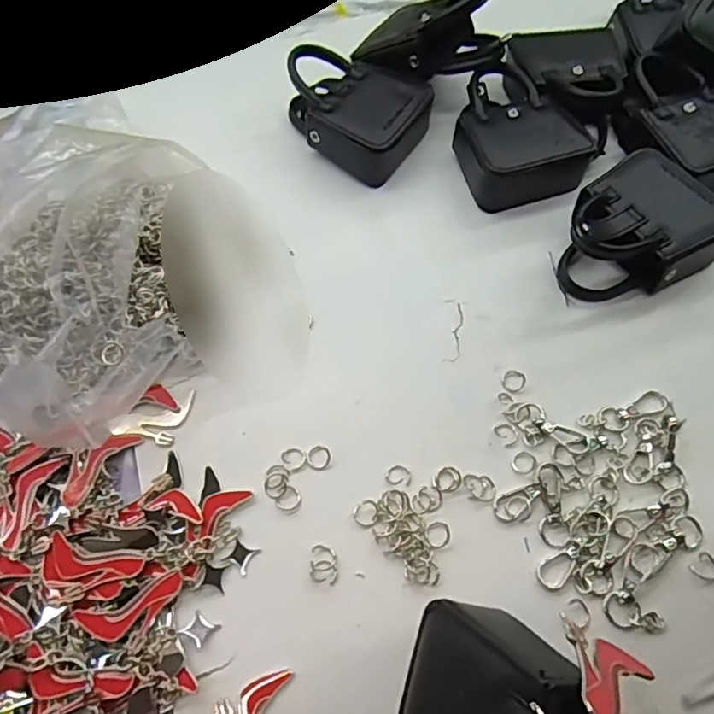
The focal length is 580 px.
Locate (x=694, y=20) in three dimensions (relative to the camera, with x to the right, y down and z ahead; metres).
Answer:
(0.218, -0.217, 0.371)

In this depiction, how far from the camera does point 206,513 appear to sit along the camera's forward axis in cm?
28.1

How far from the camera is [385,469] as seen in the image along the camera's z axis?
29.5cm

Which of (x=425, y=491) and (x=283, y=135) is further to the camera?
(x=283, y=135)

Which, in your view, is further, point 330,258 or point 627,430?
point 330,258

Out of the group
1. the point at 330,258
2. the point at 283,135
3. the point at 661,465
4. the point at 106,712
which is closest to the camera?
the point at 106,712

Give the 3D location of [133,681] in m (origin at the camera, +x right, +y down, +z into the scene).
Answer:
(-0.095, 0.138, 0.246)

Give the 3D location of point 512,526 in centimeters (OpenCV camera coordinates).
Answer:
(7.5, 8.3, 28.1)

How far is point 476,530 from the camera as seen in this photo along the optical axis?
280 mm

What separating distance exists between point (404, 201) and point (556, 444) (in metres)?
0.187

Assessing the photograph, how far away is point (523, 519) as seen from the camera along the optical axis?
28.1 centimetres

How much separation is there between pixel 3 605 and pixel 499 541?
23.0 centimetres

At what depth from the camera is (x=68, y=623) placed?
0.255 m

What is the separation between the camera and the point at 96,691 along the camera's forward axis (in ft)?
0.793

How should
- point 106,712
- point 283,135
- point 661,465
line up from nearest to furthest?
point 106,712
point 661,465
point 283,135

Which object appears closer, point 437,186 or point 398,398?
point 398,398

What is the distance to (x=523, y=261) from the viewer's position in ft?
1.183

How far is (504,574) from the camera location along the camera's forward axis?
27.0cm

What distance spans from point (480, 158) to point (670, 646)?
28.0cm

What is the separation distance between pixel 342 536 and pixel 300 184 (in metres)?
0.234

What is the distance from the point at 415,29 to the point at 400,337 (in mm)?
214

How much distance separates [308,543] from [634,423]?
18.0 centimetres

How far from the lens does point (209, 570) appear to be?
26.8 cm
